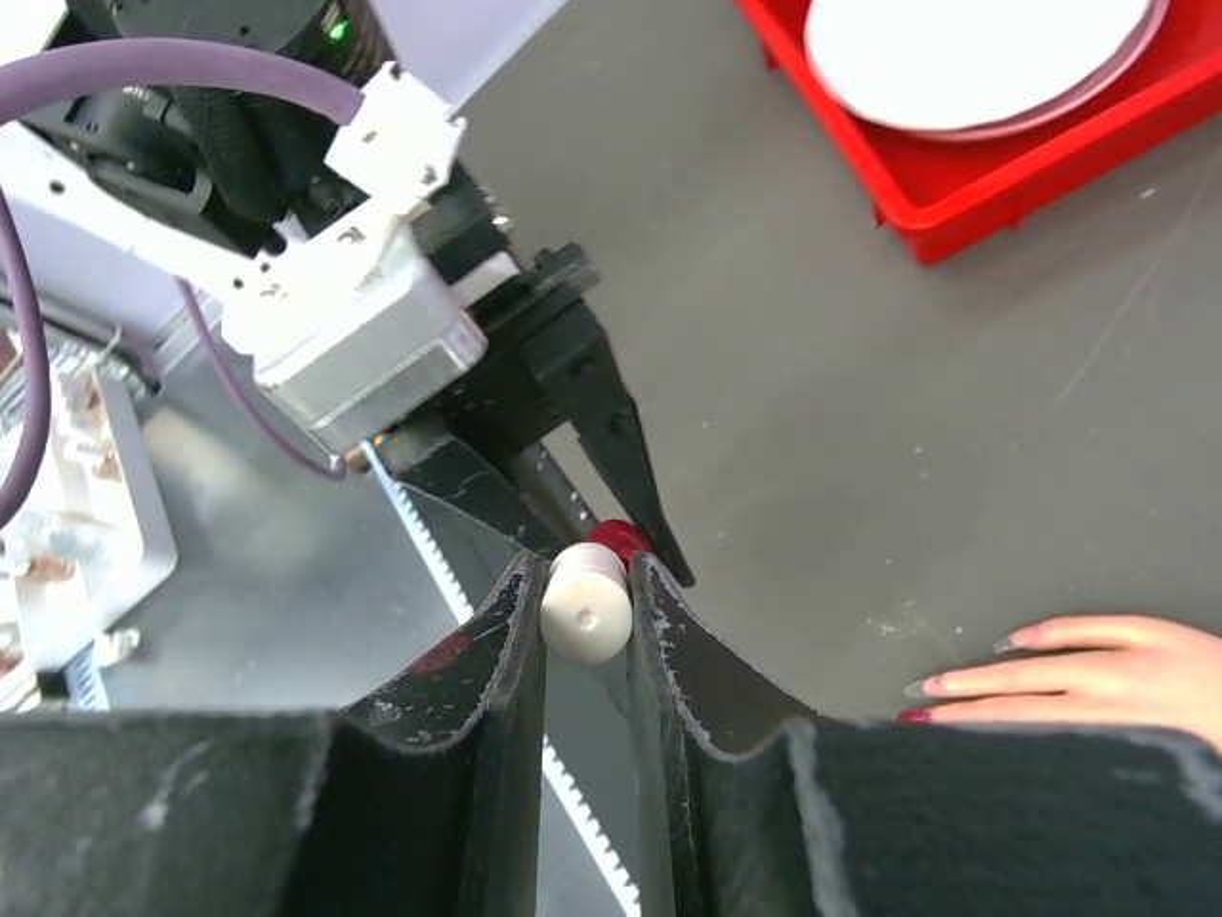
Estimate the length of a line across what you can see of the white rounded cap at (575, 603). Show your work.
Physical span ≈ 1.4 cm
Edges: (543, 603), (631, 603)
Span in the image = 631 - 543 = 88 px
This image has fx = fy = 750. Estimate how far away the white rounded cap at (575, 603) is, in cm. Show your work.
Distance from the camera = focal length · physical span / span in the image = 750 · 1.4 / 88 = 11.9 cm
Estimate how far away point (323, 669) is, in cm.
59.6
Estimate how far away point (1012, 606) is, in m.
0.424
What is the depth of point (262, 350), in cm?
14.4
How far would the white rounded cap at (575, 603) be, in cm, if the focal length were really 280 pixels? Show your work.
Distance from the camera = focal length · physical span / span in the image = 280 · 1.4 / 88 = 4.5 cm
